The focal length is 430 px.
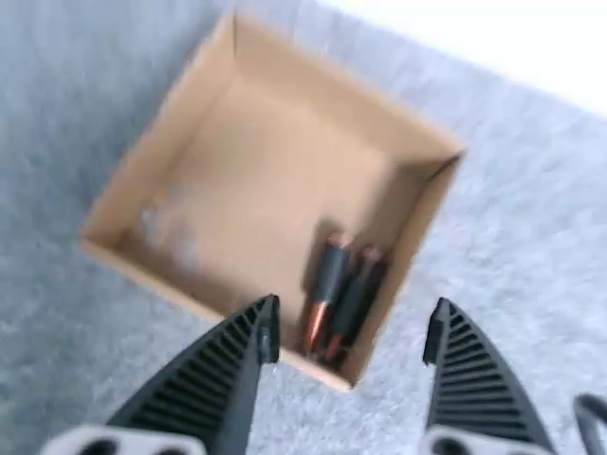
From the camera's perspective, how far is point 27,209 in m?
0.26

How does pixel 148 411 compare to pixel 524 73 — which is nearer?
pixel 148 411

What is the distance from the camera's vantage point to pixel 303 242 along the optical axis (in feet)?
0.89

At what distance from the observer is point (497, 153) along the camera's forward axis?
30.8 cm

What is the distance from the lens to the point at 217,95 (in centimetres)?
28.3

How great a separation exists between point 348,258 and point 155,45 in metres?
0.19

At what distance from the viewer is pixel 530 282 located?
0.954 feet

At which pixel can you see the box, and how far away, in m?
(143, 256), 0.256 m

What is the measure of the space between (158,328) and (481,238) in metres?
0.21

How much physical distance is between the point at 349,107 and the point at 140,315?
6.96 inches

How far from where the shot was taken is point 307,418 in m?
0.25

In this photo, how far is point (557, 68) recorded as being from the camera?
1.065 ft

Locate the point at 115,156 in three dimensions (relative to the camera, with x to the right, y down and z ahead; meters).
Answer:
(-0.125, -0.044, 0.269)

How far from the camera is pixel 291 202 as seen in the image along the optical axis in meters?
0.28

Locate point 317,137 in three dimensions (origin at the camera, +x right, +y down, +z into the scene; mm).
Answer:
(1, -61, 288)

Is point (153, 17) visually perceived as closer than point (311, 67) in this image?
No

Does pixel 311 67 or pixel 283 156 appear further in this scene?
pixel 283 156

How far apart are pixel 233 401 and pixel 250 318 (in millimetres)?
27
